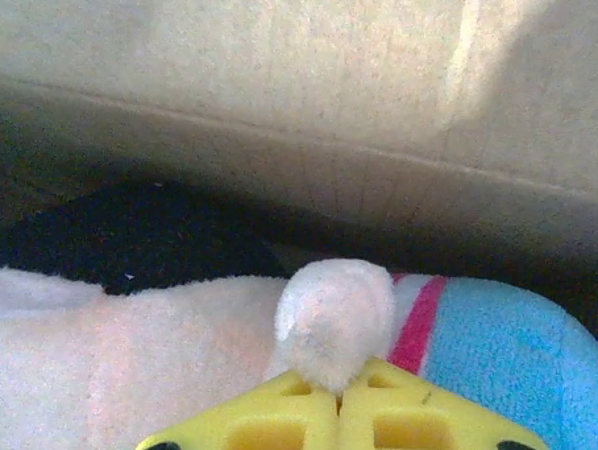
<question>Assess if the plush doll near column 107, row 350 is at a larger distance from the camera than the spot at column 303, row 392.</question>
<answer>Yep</answer>
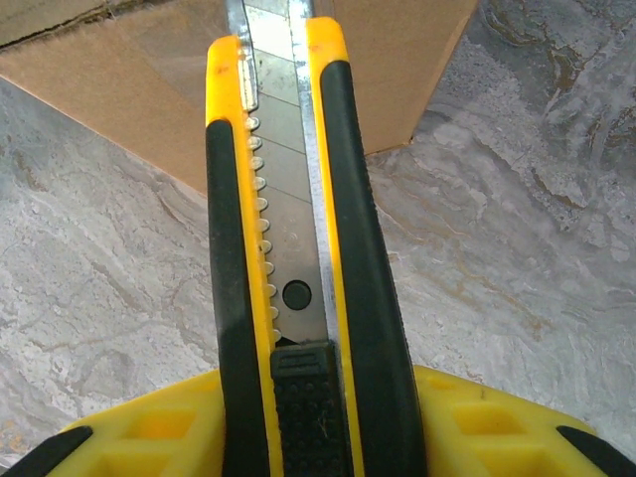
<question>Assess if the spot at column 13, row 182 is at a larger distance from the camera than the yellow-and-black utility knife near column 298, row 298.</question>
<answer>Yep</answer>
